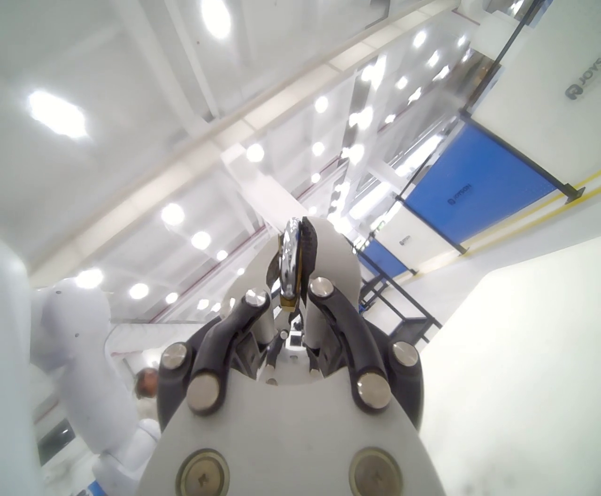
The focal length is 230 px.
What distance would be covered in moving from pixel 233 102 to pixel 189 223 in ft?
5.435

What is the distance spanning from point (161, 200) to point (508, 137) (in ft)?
10.029

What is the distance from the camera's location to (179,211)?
2766 millimetres

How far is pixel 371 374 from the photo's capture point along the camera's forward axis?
0.065 metres

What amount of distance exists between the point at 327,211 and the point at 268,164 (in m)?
2.377

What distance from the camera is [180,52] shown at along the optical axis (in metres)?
1.655

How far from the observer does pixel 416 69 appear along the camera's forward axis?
303.1 centimetres

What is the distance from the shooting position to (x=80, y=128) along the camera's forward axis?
158.5cm

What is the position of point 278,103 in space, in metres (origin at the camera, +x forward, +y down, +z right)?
(2.165, -1.337, -0.155)

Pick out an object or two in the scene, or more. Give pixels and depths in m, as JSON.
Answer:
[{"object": "lock", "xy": [289, 263], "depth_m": 0.099}]

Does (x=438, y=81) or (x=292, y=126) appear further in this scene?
(x=438, y=81)

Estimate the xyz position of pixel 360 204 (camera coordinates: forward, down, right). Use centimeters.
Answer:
(504.3, -81.7, 148.4)

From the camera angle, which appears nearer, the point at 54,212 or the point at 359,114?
the point at 54,212

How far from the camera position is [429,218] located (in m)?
3.179

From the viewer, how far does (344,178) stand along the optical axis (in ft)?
15.054

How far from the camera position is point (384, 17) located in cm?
249.7

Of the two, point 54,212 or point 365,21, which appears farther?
point 365,21

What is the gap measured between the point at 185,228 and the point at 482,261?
12.040 ft
